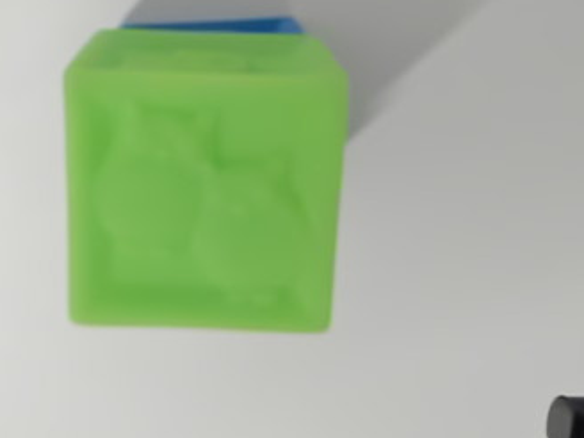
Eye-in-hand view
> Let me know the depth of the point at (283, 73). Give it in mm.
178 millimetres
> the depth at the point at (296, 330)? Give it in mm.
189 millimetres
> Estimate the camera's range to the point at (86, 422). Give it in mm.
309 millimetres
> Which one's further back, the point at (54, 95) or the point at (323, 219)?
the point at (54, 95)
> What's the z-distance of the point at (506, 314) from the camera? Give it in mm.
308 millimetres
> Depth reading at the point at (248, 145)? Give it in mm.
176 millimetres
